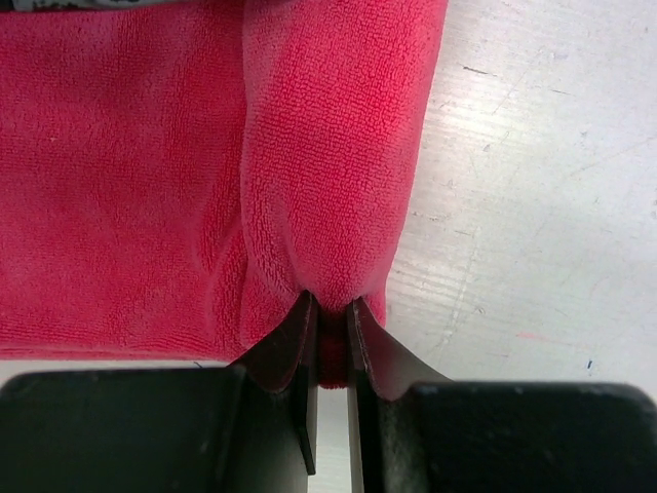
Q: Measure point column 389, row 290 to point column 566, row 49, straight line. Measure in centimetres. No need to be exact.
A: ~12 centimetres
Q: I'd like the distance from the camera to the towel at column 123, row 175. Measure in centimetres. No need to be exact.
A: ~16 centimetres
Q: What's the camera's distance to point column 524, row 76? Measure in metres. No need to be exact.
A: ~0.16 metres
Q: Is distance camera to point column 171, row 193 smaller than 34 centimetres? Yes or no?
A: Yes
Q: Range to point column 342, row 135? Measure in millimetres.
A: ~123 millimetres
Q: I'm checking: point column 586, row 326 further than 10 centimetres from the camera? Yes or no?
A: Yes
